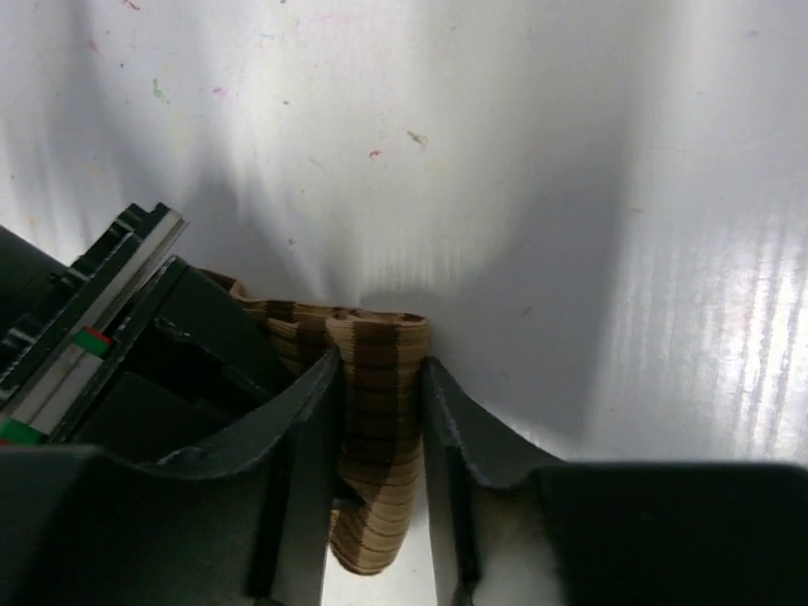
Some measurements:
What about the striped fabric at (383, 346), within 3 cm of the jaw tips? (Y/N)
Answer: Y
